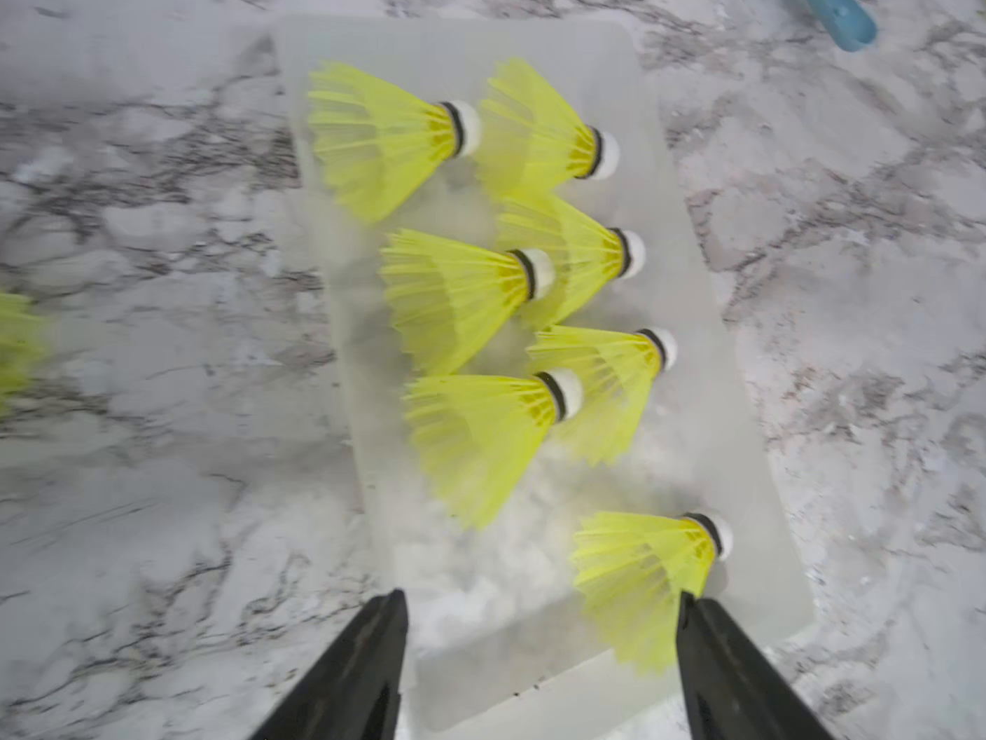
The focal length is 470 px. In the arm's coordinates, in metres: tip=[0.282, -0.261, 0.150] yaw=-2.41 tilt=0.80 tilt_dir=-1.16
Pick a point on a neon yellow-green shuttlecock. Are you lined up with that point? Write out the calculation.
Neon yellow-green shuttlecock: at (385, 137)
Where the gripper would land if lowered vertically: (449, 548)
Gap right in the image ≈ -0.042 m
Gap up in the image ≈ 0.158 m
Image right, in the arm's axes = (cos(yaw), sin(yaw)) = (cos(-2.41), sin(-2.41)) = (-0.744, -0.668)
Image up, in the arm's axes = (-sin(yaw), cos(yaw)) = (0.668, -0.744)
Move = gap right * image right + gap up * image up = -0.042 * (-0.744, -0.668) + 0.158 * (0.668, -0.744) = (0.137, -0.089) m
New position = tip + move = (0.282, -0.261) + (0.137, -0.089) = (0.419, -0.350) m
Length of the move = sqrt(0.137^2 + (-0.089)^2) = 0.163 m
Lined up (within 0.02 m)? 0.163 >= 0.02, so no
